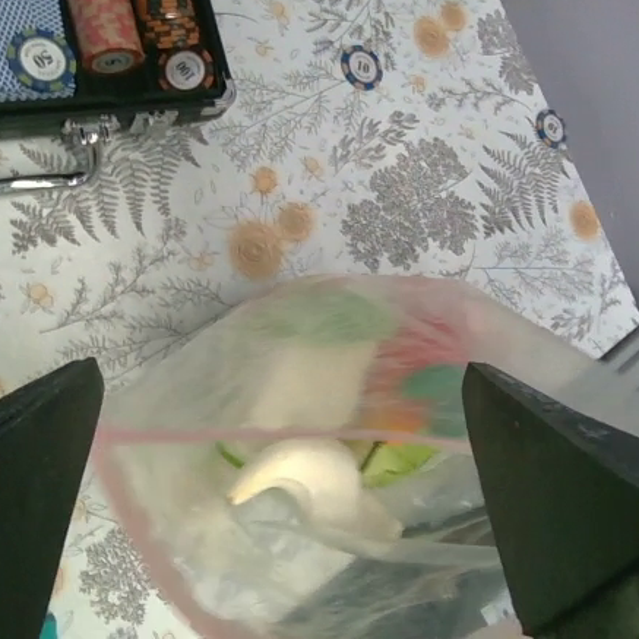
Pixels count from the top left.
Lateral offset, tool tip to the chip at (41, 60)? I need it in millimetres. Use signs: + is left.

150

what's the forward distance to the chip at (41, 60) from the fingertips along the gripper's axis
I need it in millimetres.

275

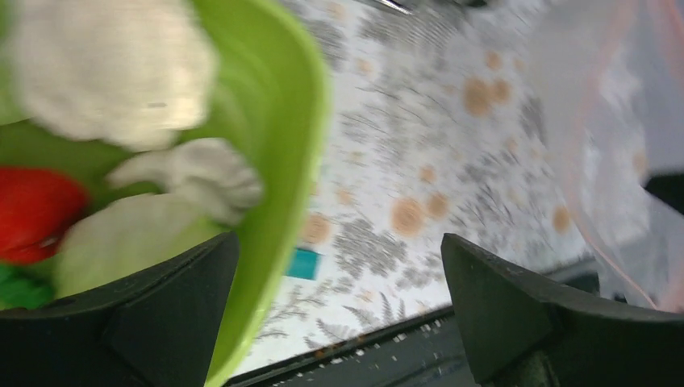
Lateral offset, tool tip to the food at (43, 199)? I need it in millimetres. Use signs: + is left.

174

what's the forward distance to the food at (43, 199) from the fingertips along the gripper's axis
I need it in millimetres.

47

